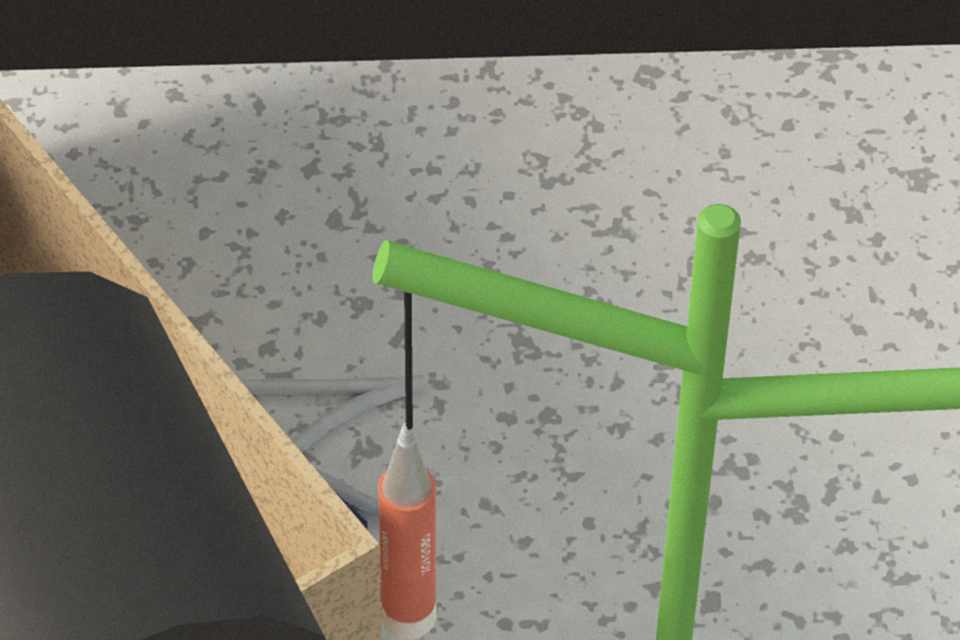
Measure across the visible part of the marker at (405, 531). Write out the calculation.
True size ≈ 1.9 cm
Edges: (379, 531), (435, 531)
Size in pixels = 435 - 379 = 56 px
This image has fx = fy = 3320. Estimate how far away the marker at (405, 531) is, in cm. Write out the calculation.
Distance from the camera = focal length · true size / size in pixels = 3320 · 1.9 / 56 = 112.6 cm
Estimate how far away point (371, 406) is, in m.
1.371
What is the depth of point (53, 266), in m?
1.214
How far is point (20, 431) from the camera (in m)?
0.690
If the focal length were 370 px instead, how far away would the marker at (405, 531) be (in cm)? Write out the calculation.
Distance from the camera = focal length · true size / size in pixels = 370 · 1.9 / 56 = 12.6 cm
